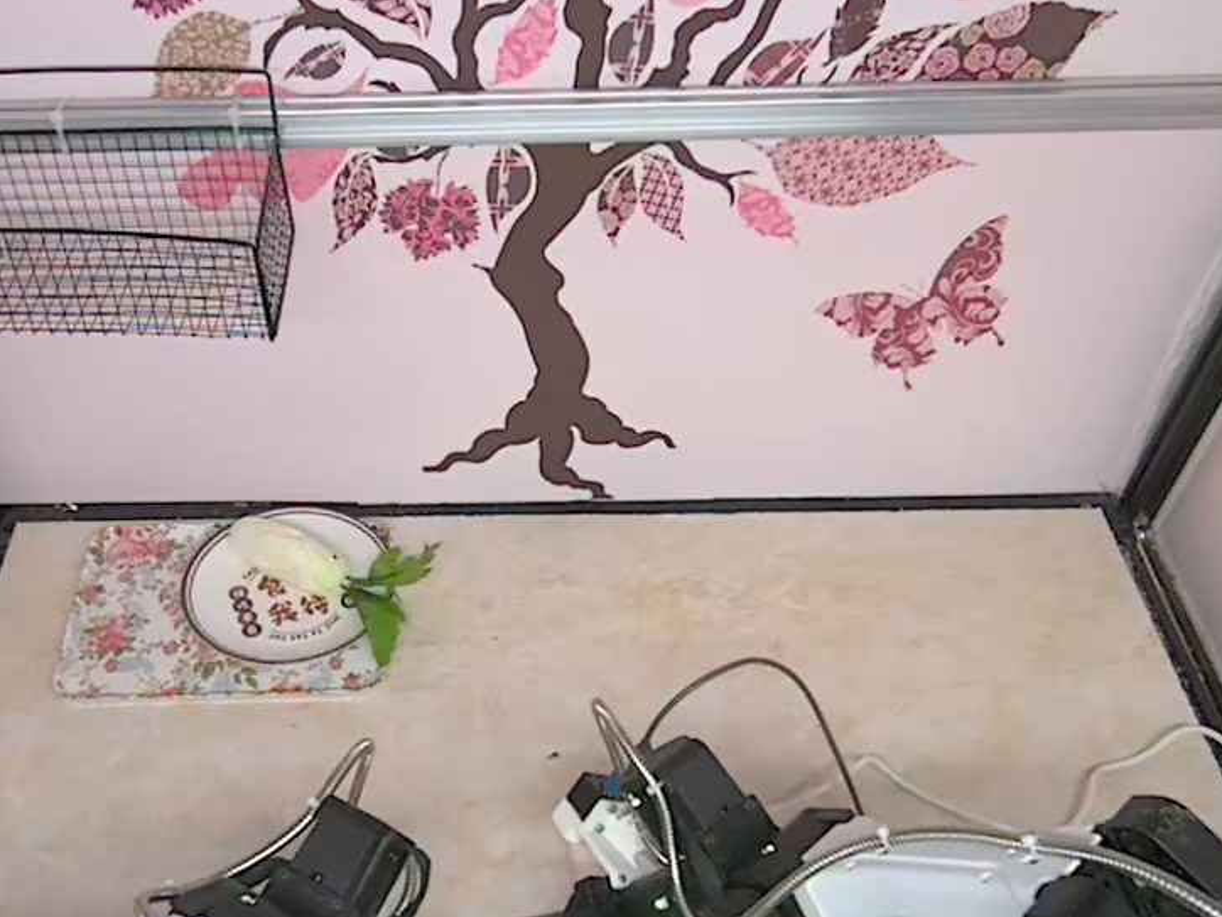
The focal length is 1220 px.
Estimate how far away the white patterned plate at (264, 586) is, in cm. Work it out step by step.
True size: about 16.0 cm
Edge pixels: (181, 586), (348, 586)
Size in the image = 348 - 181 = 167 px
Distance from the camera = focal length * true size / size in the image = 1220 * 16.0 / 167 = 116.9 cm
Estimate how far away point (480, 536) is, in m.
1.223
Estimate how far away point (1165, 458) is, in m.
1.207
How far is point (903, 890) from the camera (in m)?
0.611
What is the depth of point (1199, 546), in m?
1.207
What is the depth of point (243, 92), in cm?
94.0
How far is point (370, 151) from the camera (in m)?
0.994
